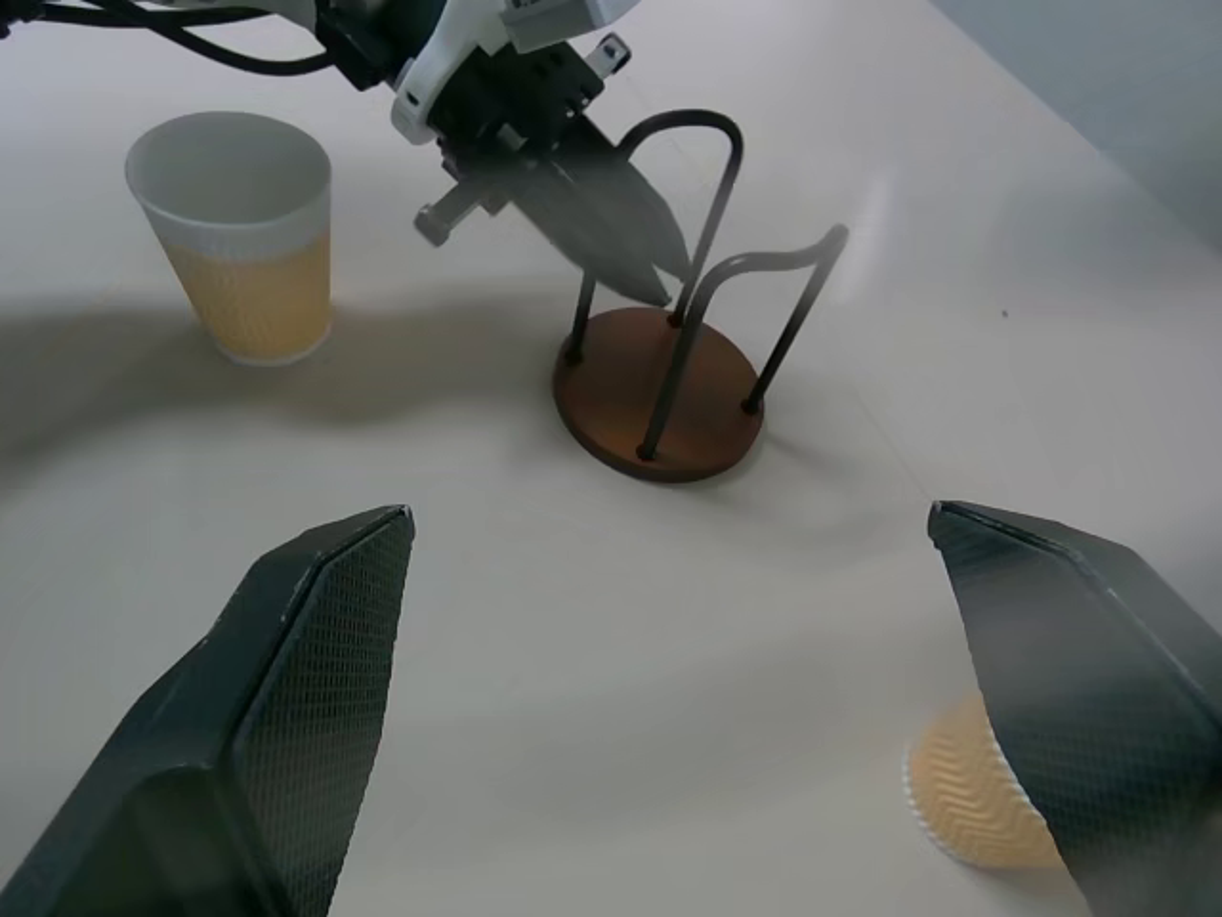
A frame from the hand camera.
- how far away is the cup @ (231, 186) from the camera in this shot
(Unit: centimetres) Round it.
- 29 cm.
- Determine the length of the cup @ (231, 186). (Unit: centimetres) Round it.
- 10 cm.
